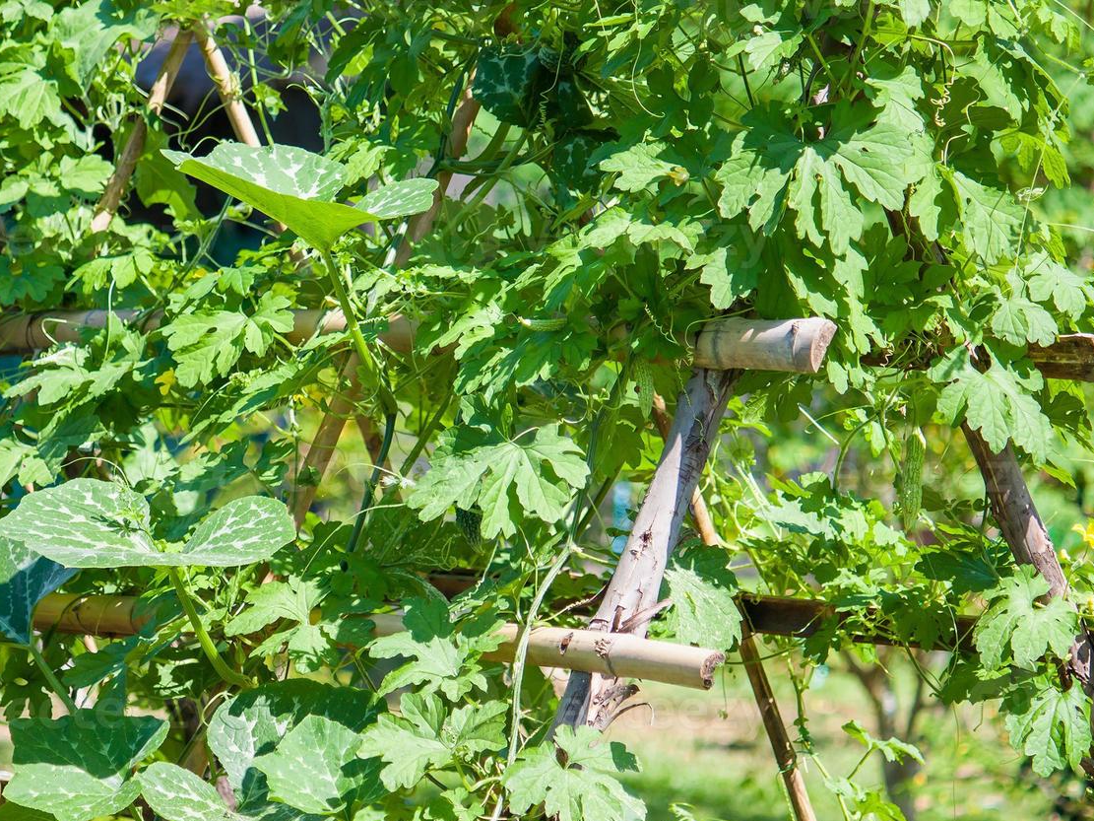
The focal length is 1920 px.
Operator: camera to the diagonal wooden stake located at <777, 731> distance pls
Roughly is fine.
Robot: About 1.89 m.
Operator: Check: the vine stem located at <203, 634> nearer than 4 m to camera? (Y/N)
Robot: Y.
